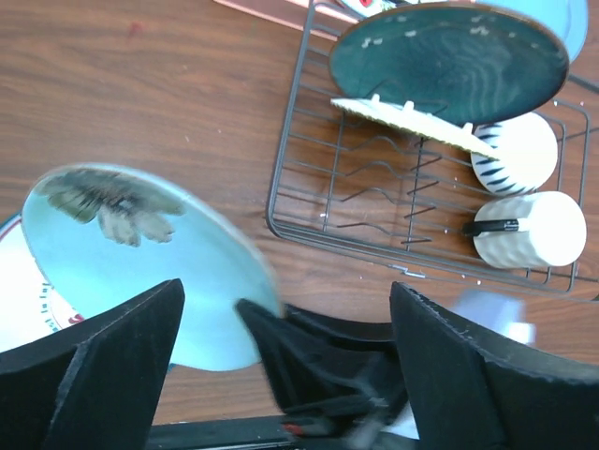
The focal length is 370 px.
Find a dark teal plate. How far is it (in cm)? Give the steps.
Location: (473, 63)
Opposite edges: (346, 32), (561, 87)
Apparent span = √((561 − 346)² + (87 − 32)²) = 222 px
Physical span ≈ 19.4 cm
Distance from the camera = focal length × physical span ÷ apparent span = 370 × 19.4 ÷ 222 = 32.3 cm
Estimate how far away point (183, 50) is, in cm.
39.2
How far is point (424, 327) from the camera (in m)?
0.107
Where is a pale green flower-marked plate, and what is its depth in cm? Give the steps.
Location: (110, 232)
Opposite edges: (28, 197), (233, 305)
Apparent span = √((233 − 28)² + (305 − 197)²) = 232 px
Physical span ≈ 14.7 cm
Distance from the camera = focal length × physical span ÷ apparent span = 370 × 14.7 ÷ 232 = 23.4 cm
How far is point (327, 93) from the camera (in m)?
0.435
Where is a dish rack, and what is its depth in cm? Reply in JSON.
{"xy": [365, 191], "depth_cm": 44.6}
